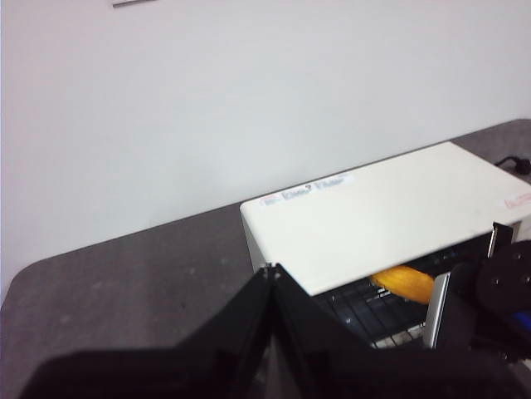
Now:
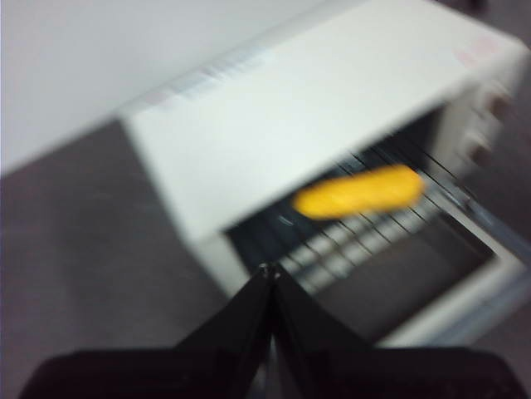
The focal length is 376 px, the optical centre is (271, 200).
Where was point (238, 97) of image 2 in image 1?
[329, 206]
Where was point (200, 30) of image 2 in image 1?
[293, 158]
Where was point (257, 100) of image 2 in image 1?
[344, 210]
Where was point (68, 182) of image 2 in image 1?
[162, 254]
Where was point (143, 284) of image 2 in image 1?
hidden
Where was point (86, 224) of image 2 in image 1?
[170, 290]
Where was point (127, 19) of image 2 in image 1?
[243, 141]
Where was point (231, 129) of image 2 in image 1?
[322, 226]
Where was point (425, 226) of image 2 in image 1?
hidden
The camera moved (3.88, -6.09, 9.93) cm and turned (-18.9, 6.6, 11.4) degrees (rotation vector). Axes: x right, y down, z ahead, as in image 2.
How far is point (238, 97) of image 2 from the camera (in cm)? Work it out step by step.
In image 1: (329, 206)
Lens distortion: small
With the camera's turn undone = (329, 206) rotated by (18.9, -6.6, -11.4) degrees = (274, 71)
Shift in x = 274 - 238 = 36 px
Pixels from centre = 274 - 271 = 3 px
Depth = (focal length * move right - pixels from centre * move ahead) / shift = (376 * 3.88 - 3 * 9.93) / 36 = (1458.88 - 29.79) / 36 = 1429.09 / 36 = 39.7 cm
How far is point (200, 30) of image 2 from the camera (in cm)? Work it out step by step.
In image 1: (293, 158)
Lens distortion: small
With the camera's turn undone = (293, 158) rotated by (18.9, -6.6, -11.4) degrees = (227, 24)
Shift in x = 227 - 200 = 27 px
Pixels from centre = 227 - 271 = -44 px
Depth = (focal length * move right - pixels from centre * move ahead) / shift = (376 * 3.88 - (-44) * 9.93) / 27 = (1458.88 - (-436.92)) / 27 = 1895.8 / 27 = 70.2 cm
